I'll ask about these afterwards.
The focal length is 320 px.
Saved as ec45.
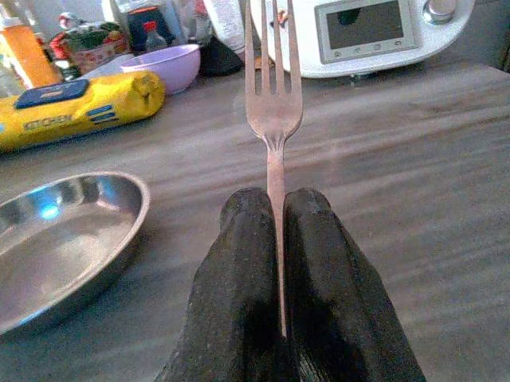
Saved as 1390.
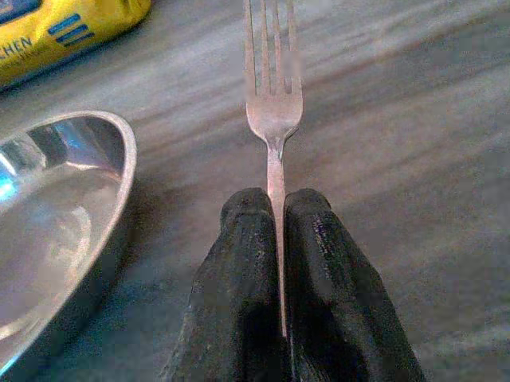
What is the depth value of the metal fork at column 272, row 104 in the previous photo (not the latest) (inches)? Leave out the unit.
5.3
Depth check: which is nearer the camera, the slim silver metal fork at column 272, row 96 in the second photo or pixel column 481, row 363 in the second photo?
pixel column 481, row 363 in the second photo
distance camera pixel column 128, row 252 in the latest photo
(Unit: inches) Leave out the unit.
5.5
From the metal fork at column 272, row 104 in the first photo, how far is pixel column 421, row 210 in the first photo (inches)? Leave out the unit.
5.2
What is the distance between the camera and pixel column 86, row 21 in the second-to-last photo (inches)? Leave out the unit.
23.3
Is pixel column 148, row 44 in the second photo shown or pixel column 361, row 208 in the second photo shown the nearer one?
pixel column 361, row 208 in the second photo shown
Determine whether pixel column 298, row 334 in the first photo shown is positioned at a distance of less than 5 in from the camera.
yes
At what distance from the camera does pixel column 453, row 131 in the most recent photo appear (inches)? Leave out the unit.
4.9
